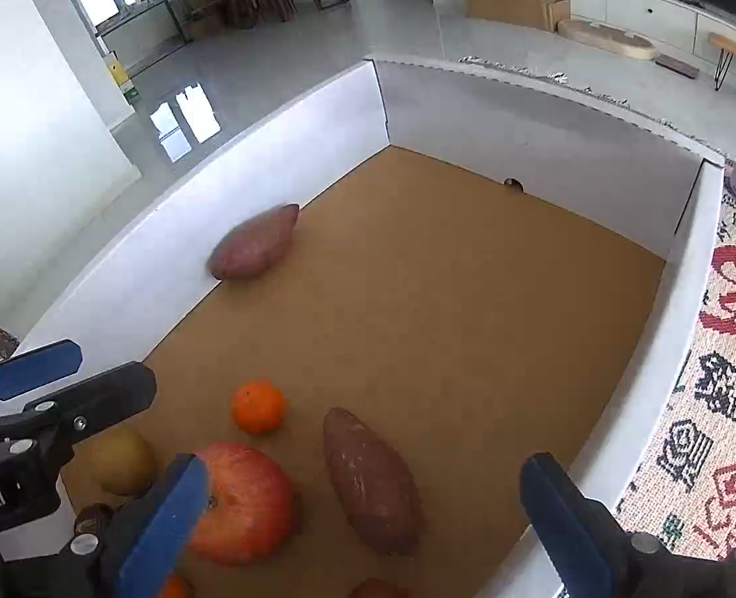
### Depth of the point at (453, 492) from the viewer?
19.6 centimeters

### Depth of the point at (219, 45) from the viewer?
316.6 centimeters

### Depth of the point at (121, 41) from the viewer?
341.8 centimeters

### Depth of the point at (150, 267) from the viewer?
26.8 centimeters

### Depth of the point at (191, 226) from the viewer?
28.1 centimeters

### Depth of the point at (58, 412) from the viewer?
9.2 centimeters

